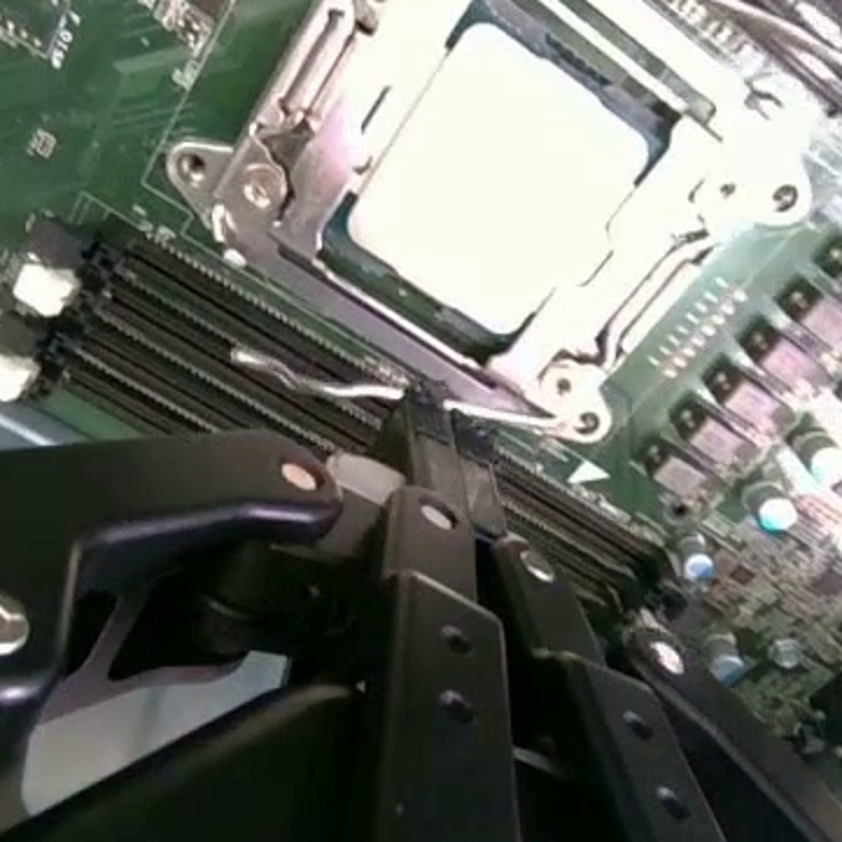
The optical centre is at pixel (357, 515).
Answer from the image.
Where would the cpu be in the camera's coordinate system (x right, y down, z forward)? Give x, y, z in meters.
(0.027, -0.062, 0.160)
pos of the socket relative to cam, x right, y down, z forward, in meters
(-0.011, -0.059, 0.165)
